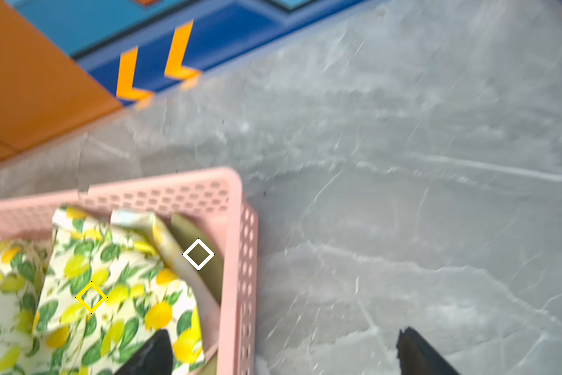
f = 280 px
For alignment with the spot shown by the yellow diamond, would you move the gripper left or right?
Left
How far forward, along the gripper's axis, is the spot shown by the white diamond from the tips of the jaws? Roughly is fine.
About 16 centimetres
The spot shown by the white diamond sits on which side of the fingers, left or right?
Left
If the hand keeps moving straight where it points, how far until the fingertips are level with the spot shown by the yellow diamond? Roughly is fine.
About 11 centimetres
